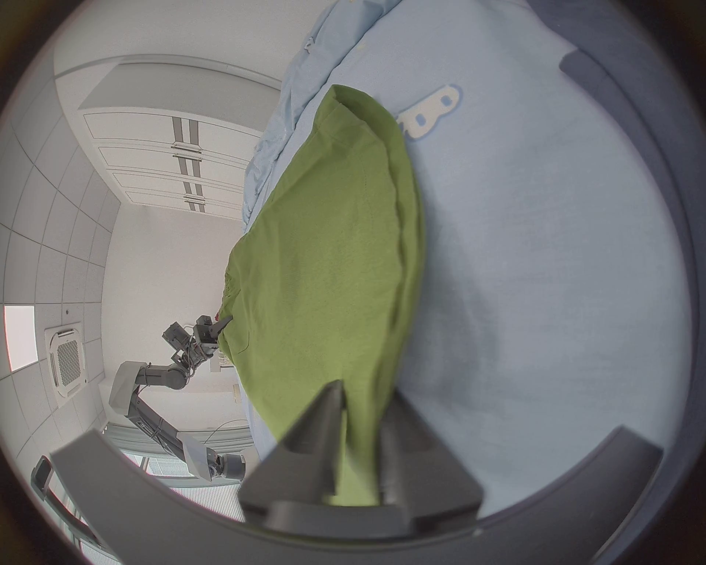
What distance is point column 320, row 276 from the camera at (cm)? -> 13.1
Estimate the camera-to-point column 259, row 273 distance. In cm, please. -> 23.2
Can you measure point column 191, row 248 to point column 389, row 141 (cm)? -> 310.3
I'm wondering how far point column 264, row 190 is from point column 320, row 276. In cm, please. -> 67.7
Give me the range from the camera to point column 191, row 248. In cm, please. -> 216.4
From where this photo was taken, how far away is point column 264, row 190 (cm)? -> 62.9
